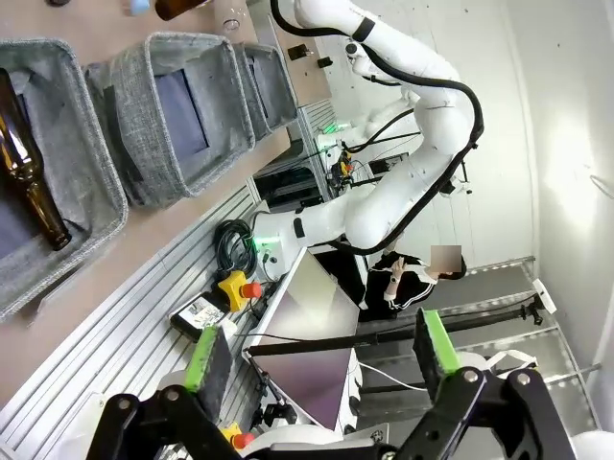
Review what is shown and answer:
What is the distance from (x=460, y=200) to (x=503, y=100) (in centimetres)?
110.9

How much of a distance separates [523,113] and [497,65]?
52.0 centimetres

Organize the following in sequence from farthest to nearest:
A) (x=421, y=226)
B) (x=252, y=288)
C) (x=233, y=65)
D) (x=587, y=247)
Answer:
(x=421, y=226) → (x=587, y=247) → (x=252, y=288) → (x=233, y=65)

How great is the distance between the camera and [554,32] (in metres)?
1.731

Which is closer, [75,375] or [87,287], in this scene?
[87,287]

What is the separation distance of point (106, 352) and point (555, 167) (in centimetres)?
323.5

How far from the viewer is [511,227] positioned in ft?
10.726

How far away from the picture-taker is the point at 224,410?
0.725m

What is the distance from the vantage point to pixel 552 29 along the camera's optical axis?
1751 millimetres

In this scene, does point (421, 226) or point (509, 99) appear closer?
point (509, 99)

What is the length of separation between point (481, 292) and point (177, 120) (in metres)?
3.623

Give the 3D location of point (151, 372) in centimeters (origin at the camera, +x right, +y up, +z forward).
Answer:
(-28.5, -25.0, 55.7)

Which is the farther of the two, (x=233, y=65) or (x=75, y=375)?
(x=233, y=65)

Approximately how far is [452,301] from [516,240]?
0.990 meters

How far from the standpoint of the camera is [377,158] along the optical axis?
9.080 feet

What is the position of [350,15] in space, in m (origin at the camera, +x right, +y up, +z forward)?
(0.080, 0.410, 0.557)

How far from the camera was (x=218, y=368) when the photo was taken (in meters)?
0.121

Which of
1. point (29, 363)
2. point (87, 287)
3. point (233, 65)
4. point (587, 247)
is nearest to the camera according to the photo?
point (29, 363)

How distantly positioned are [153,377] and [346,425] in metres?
0.864

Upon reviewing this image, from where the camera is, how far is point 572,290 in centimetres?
240.7

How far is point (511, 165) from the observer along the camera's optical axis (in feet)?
9.761

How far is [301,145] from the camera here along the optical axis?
2.025 m

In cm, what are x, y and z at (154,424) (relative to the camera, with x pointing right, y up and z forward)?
(-4.5, -5.5, 8.4)
